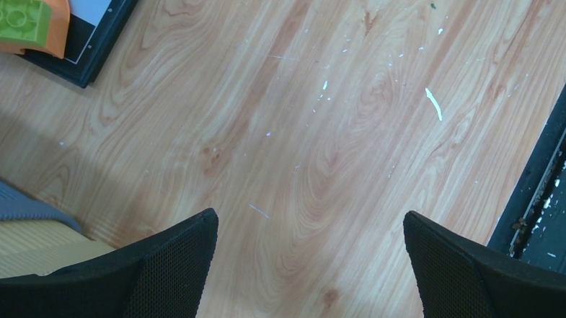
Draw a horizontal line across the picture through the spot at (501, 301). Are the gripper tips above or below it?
above

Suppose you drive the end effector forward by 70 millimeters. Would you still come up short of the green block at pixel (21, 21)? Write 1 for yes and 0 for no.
1

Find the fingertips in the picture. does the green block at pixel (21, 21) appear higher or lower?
higher

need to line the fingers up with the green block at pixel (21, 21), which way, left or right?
left

